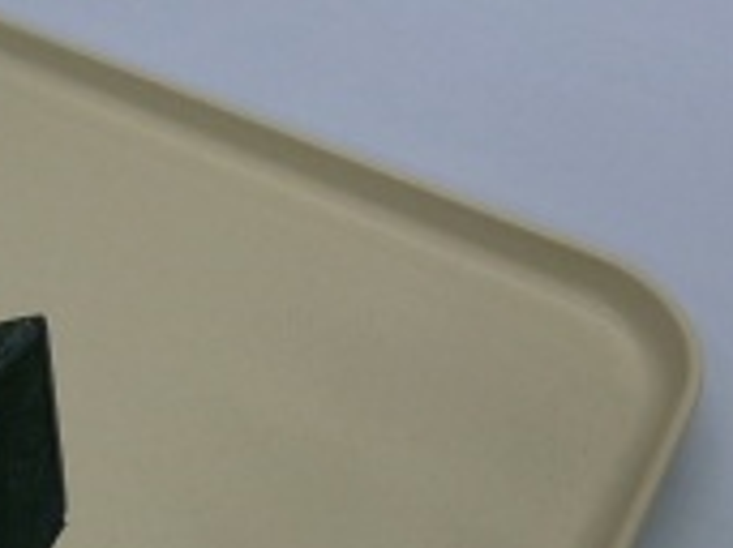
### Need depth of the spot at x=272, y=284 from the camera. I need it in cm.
22.4 cm

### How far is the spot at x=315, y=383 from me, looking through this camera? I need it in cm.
20.1 cm

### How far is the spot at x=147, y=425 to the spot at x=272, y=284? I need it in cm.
4.9 cm

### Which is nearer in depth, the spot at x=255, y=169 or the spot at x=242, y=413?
the spot at x=242, y=413

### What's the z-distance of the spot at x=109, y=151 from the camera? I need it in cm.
26.1 cm

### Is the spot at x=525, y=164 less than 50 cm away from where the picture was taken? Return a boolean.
true

